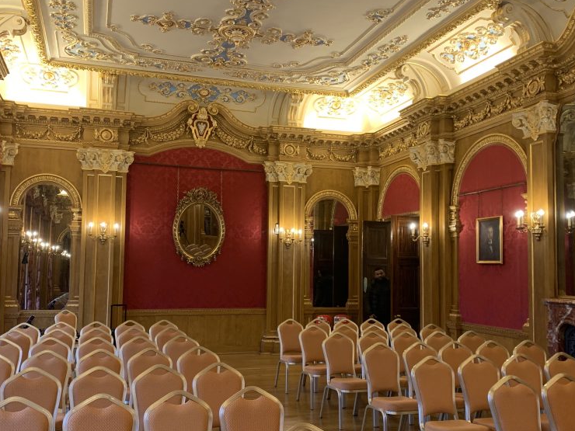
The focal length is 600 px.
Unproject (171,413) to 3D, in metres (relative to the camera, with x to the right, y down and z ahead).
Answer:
(-0.70, 1.19, 3.52)

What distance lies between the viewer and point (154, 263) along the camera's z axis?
1193cm

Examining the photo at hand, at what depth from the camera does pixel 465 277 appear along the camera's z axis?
10.1 metres

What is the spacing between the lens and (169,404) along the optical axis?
3589 mm

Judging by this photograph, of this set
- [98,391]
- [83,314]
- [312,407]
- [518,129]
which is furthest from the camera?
[83,314]

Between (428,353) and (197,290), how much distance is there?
269 inches

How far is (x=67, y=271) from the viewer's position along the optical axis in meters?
13.1

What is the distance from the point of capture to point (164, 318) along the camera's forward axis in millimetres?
11877

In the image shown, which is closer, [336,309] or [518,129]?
[518,129]

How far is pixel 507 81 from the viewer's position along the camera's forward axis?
8899mm

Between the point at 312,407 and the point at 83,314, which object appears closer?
the point at 312,407

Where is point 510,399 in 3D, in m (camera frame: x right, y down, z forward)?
(1.55, 1.28, 4.13)

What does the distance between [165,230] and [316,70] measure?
4354 mm

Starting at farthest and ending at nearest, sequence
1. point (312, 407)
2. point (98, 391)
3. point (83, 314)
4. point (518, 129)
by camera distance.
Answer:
1. point (83, 314)
2. point (518, 129)
3. point (312, 407)
4. point (98, 391)

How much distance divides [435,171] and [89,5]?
20.3 ft

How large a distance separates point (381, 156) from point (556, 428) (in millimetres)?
9403

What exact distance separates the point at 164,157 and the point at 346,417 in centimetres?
710

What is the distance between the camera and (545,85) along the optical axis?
822 centimetres

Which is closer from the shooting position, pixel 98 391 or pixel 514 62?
pixel 98 391

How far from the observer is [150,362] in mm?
5243

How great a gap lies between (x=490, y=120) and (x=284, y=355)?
191 inches

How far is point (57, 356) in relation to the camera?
5.15m

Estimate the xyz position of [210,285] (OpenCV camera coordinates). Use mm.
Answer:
(-1580, 1445, 12235)
